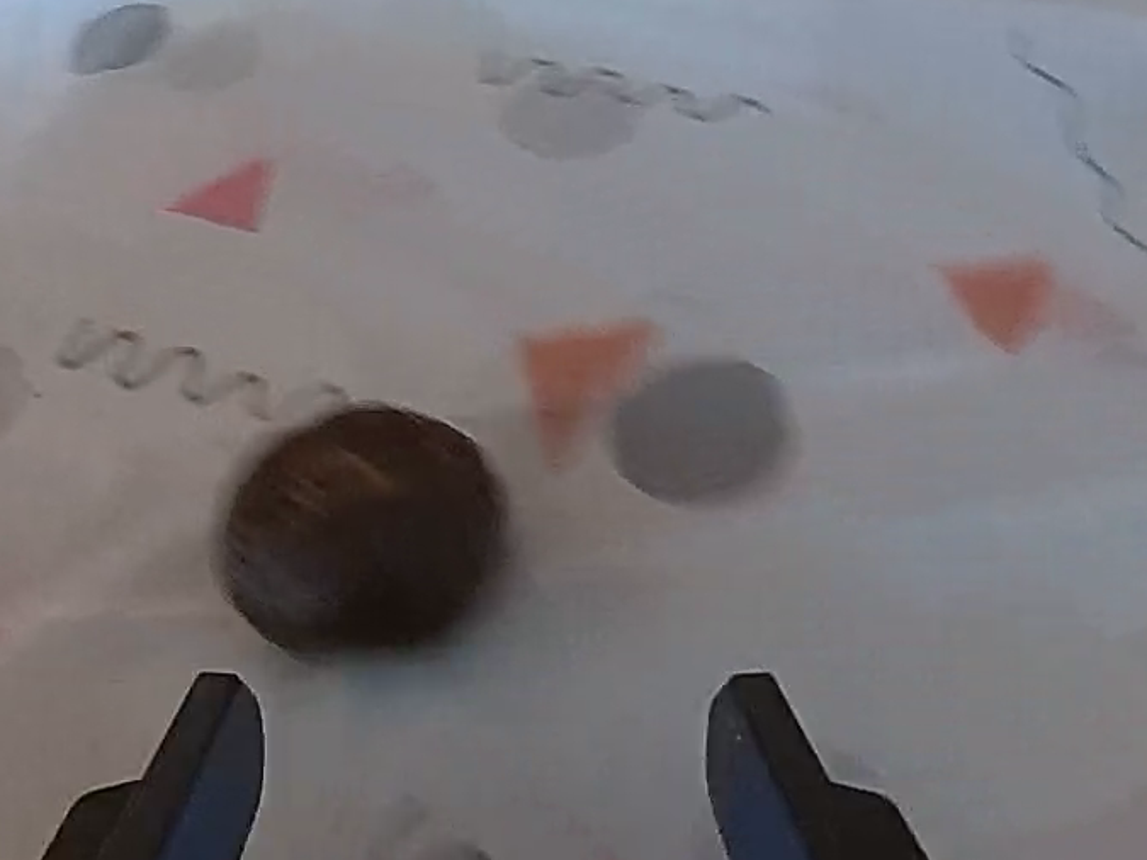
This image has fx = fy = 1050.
Q: the dark round fruit near 367,522 broader than 8 centimetres
A: no
Q: Find the distance between the dark round fruit near 367,522 and the camera. Roughly is fine. Spell it out.
A: fifteen centimetres
